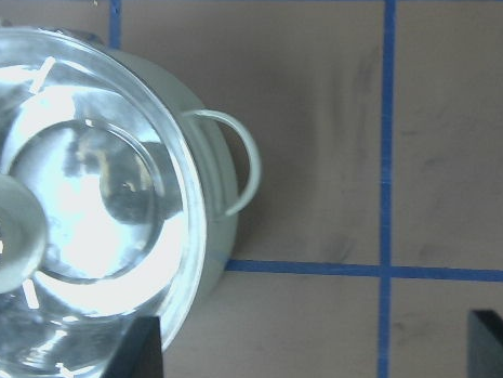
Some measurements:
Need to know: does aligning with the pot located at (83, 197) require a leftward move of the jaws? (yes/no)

Yes

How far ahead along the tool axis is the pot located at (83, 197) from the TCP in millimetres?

227 millimetres

